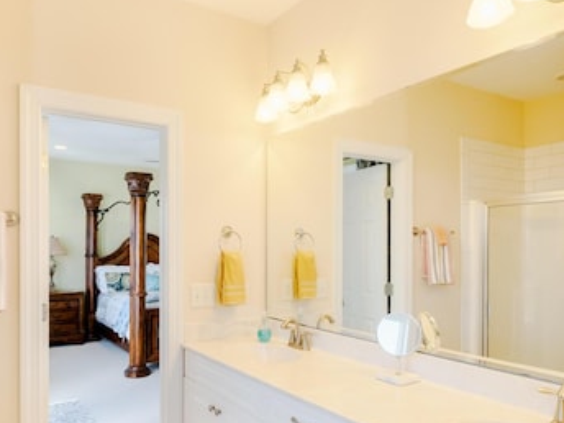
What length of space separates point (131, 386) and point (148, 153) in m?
3.24

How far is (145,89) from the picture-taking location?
7.49 feet

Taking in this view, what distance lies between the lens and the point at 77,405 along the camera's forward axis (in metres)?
3.53

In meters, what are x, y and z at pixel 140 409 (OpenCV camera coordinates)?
(-1.23, 1.70, 3.57)

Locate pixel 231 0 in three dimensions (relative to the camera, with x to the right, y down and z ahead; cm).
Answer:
(-28, -112, 249)

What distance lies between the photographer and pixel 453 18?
1.75m

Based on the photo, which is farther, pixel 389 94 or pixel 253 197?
pixel 253 197

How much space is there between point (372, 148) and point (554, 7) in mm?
813

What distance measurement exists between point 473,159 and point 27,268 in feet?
6.13

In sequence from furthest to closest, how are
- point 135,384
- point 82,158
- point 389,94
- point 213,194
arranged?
1. point 82,158
2. point 135,384
3. point 213,194
4. point 389,94

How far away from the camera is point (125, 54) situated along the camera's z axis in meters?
2.25

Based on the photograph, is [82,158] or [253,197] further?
[82,158]

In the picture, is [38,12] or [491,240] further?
[38,12]

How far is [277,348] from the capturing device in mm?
2252

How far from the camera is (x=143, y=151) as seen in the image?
19.7 ft

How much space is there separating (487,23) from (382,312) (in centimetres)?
112

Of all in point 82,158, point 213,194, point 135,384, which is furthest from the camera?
point 82,158

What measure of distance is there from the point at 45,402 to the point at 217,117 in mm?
1688

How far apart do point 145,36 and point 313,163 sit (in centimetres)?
108

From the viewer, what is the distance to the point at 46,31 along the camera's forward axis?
2038 millimetres

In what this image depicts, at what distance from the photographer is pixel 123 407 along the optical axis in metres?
3.58

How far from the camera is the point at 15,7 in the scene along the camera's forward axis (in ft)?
6.49

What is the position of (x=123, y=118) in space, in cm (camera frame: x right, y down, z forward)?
(-80, -45, 221)
